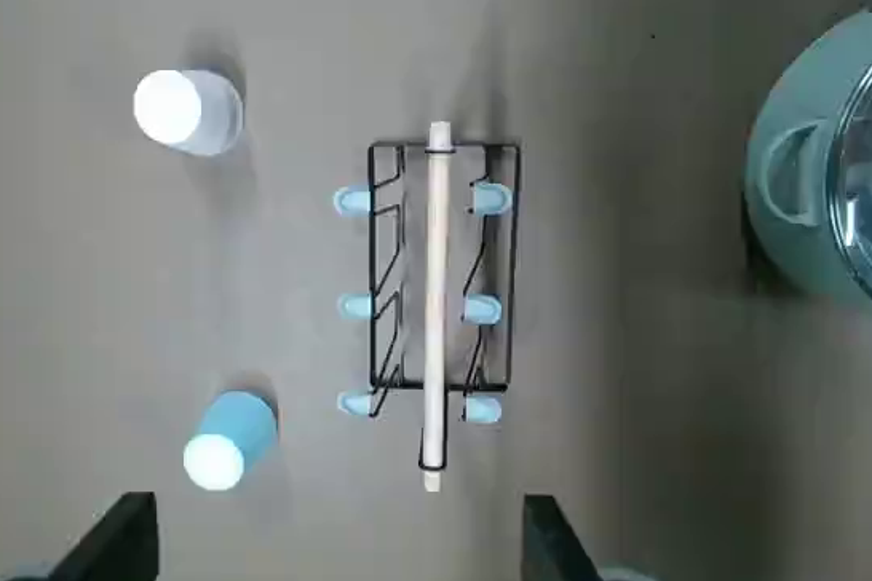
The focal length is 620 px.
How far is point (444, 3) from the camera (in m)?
0.53
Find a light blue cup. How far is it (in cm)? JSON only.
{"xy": [237, 430], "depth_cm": 56.2}
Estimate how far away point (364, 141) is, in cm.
55.8
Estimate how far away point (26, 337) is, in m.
0.64
